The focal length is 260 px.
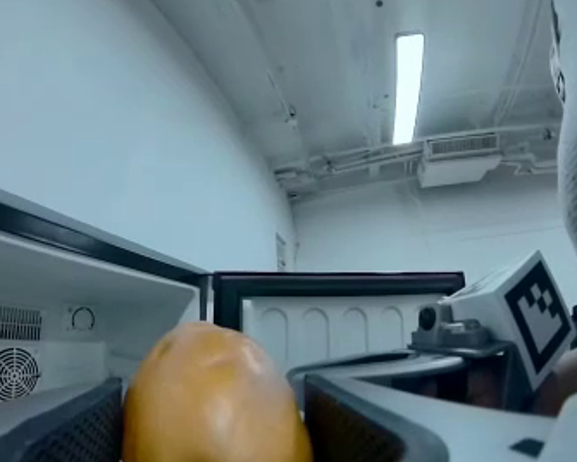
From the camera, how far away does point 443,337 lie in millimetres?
179

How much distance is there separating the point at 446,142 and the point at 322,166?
1.58 m

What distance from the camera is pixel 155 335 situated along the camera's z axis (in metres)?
0.36

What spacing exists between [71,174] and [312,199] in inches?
145.55

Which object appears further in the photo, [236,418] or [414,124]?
[414,124]

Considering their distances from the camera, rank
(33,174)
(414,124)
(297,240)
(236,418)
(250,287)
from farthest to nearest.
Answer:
(297,240) → (414,124) → (33,174) → (250,287) → (236,418)

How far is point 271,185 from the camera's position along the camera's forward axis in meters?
3.31

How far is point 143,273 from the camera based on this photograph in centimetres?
26.6

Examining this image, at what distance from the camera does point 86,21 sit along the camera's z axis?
807mm

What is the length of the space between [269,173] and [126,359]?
10.303 ft

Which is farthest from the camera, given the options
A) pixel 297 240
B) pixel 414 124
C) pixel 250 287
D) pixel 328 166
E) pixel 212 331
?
pixel 297 240

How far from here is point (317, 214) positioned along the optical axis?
4.11 m

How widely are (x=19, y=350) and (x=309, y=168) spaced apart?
139.67 inches

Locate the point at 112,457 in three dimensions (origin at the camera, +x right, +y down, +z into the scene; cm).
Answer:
(-5.3, 7.6, 5.4)

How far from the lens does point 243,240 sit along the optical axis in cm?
224.6

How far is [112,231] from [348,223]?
342.1cm

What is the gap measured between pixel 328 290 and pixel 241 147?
2385mm

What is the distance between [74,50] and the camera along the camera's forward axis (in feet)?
2.46

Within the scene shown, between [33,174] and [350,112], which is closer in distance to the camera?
[33,174]

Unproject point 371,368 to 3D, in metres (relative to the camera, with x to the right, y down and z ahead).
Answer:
(0.053, 0.081, 0.150)

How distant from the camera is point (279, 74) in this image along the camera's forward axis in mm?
2382

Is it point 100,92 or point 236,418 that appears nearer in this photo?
point 236,418

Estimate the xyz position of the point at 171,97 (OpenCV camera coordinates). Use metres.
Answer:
(-0.698, -0.873, 1.446)
